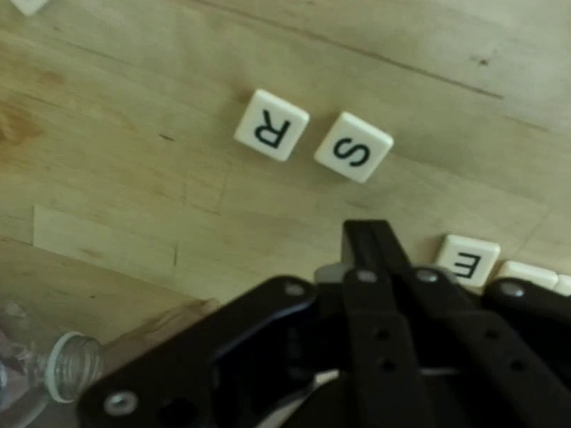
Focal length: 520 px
Operator: Estimate depth: the point at [50, 193]. [cm] Number only.
Robot: 19.5
Operator: Which of the point at [68, 54] or the point at [83, 172] is the shorter distance from the camera?
Robot: point at [68, 54]
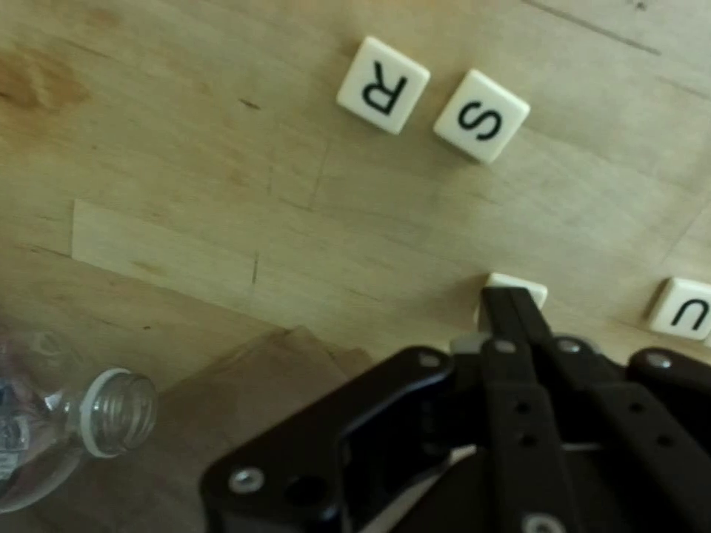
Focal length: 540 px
Operator: Estimate depth: the bottle near [7, 423]. [cm] Number only.
Robot: 18.4
Operator: Which of the point at [9, 138] or the point at [533, 447] is the shorter distance from the camera?
Robot: point at [533, 447]
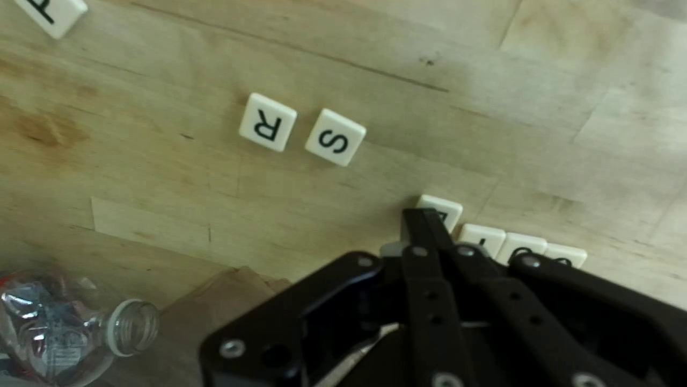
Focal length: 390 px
Operator: Estimate depth: the point at [479, 56]. [cm] Number only.
Robot: 13.4
Operator: Which of the point at [637, 76] or the white letter tile near [447, 207] is the shorter distance from the camera?
Robot: point at [637, 76]
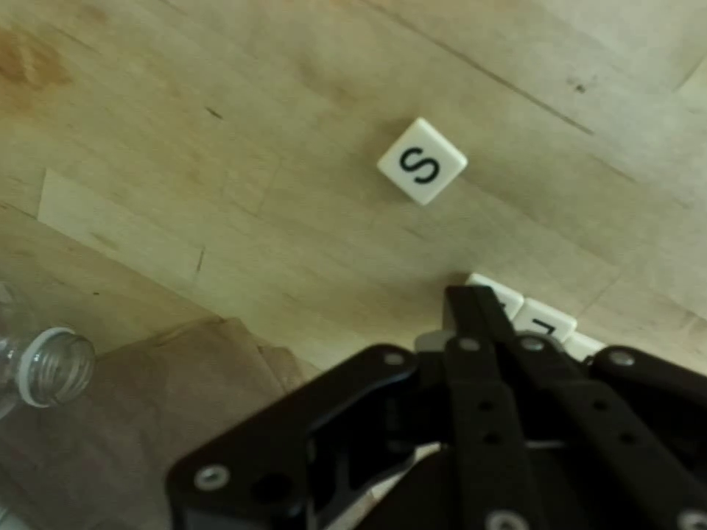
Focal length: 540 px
Operator: Estimate depth: the point at [320, 55]. [cm] Number only.
Robot: 14.6
